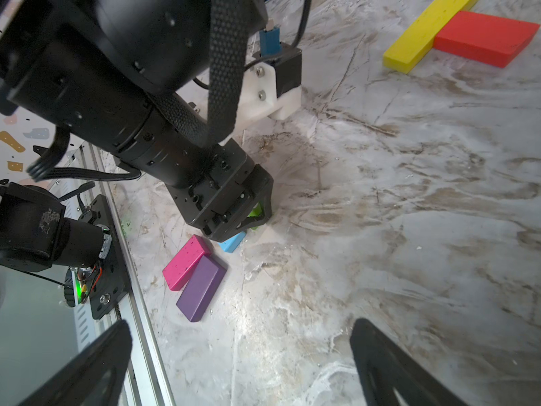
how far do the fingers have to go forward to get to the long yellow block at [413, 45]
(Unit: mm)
About 202 millimeters along the axis.
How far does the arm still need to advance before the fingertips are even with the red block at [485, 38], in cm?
That'd be 17.1 centimeters.
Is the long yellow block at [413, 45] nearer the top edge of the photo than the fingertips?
Yes.
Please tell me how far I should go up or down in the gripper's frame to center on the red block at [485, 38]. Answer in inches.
In the gripper's frame, the vertical correction needed to align with the red block at [485, 38] is 4.6 inches up.
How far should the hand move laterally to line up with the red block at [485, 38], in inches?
8.1 inches to the right, roughly.
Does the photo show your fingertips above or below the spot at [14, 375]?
The fingertips appear above the spot at [14, 375] in the photo.
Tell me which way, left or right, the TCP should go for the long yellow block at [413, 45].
Right!
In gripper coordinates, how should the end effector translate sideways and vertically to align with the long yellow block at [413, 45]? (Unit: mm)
You'd move 165 millimeters to the right and 116 millimeters up.
